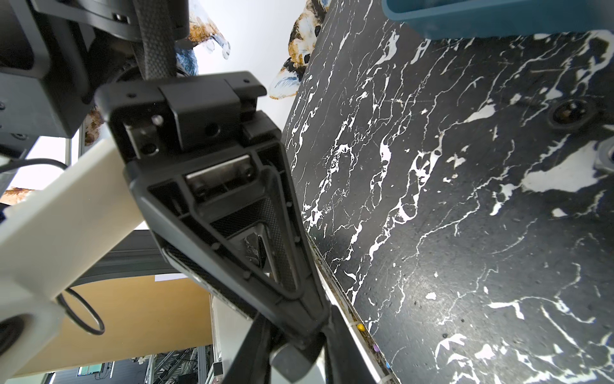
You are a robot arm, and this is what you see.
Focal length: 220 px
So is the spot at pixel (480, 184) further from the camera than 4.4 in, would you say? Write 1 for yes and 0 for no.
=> 1
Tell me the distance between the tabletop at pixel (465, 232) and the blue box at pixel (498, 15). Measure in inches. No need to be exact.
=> 6 in.
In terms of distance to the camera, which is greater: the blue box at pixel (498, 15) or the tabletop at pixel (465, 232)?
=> The tabletop.
